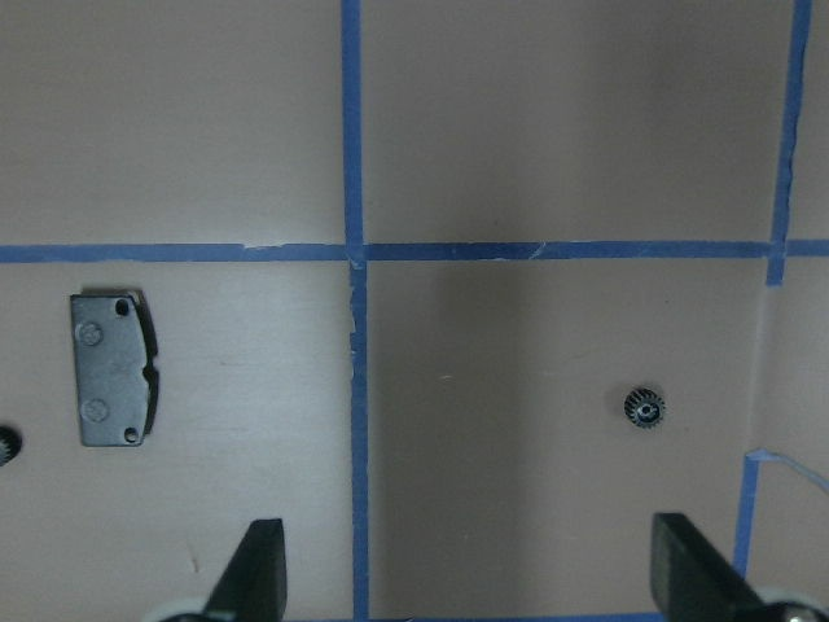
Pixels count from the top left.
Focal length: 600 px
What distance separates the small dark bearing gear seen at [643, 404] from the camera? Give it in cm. It's about 34 centimetres away.
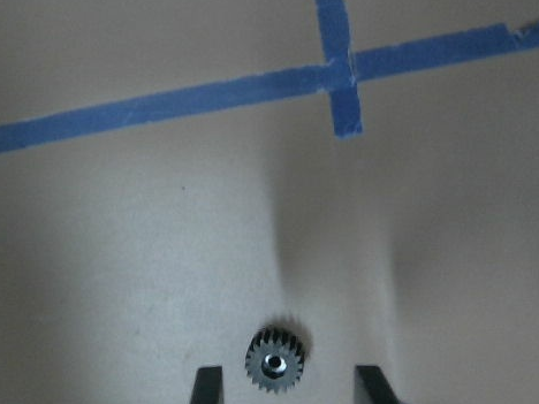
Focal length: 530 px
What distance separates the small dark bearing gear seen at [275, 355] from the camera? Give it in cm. It's about 20 centimetres away.
